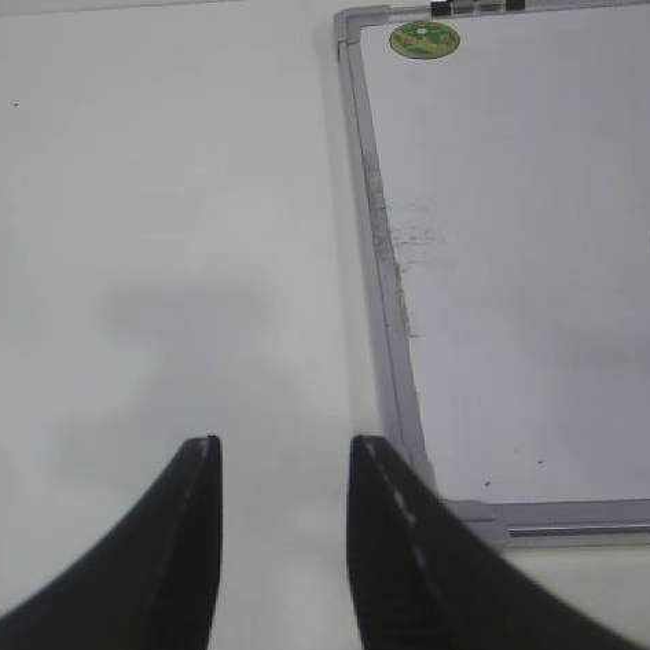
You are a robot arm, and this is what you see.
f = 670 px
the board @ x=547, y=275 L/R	right
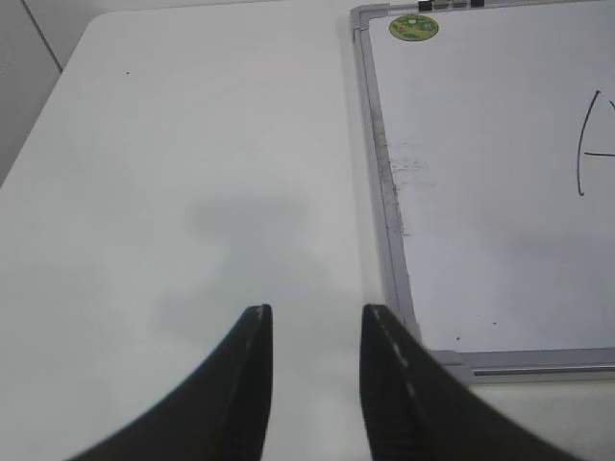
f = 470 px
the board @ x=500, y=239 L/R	right
